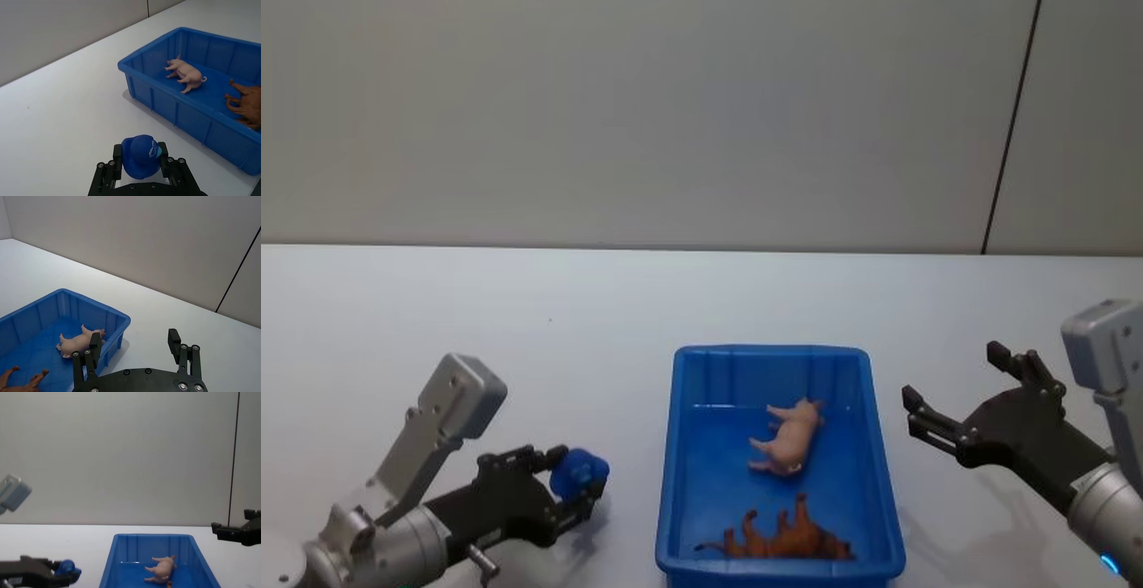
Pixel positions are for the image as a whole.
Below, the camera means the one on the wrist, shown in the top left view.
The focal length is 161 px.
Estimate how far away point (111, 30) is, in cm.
53.5
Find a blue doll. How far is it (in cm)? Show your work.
Location: (140, 157)
Edge pixels: (141, 134), (143, 178)
Span in pixels = sqrt((143 - 141)^2 + (178 - 134)^2) = 44 px
Physical span ≈ 4.4 cm
Depth = focal length * physical span / span in pixels = 161 * 4.4 / 44 = 16.1 cm
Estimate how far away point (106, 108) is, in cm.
28.5
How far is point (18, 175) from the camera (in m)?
0.209
